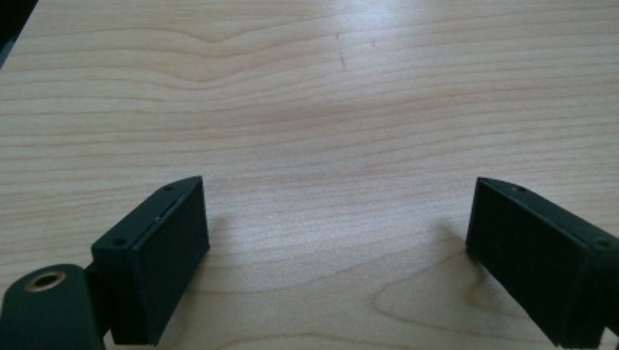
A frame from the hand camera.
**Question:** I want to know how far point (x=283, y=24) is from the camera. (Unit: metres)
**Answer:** 0.155 m.

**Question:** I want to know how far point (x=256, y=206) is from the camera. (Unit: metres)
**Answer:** 0.111 m.

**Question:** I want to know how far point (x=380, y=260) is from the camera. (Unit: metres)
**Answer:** 0.102 m.

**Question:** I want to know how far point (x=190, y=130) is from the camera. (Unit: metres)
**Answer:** 0.126 m.

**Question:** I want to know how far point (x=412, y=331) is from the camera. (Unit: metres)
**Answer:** 0.092 m.

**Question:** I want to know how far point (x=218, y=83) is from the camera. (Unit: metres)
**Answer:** 0.137 m.

